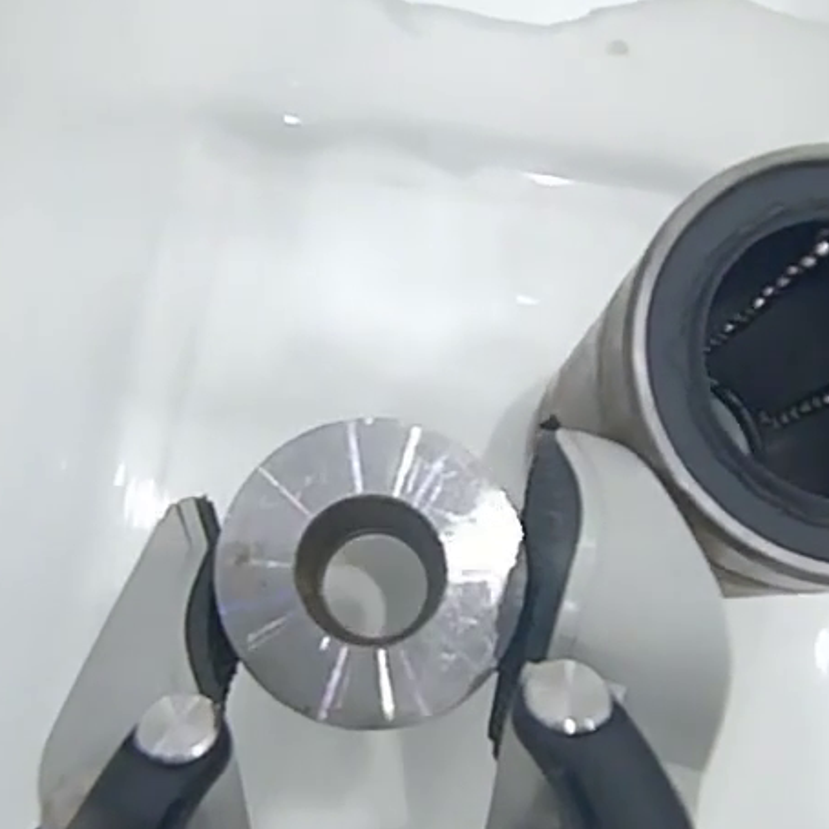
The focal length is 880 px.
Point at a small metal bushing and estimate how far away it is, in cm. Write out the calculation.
Location: (371, 550)
Edges: (367, 419), (367, 727)
Size in the image = 727 - 419 = 308 px
Actual size: about 3.9 cm
Distance from the camera = focal length * actual size / size in the image = 880 * 3.9 / 308 = 11.1 cm
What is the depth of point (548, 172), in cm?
17.2
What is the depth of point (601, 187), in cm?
17.2
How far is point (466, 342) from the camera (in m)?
0.168
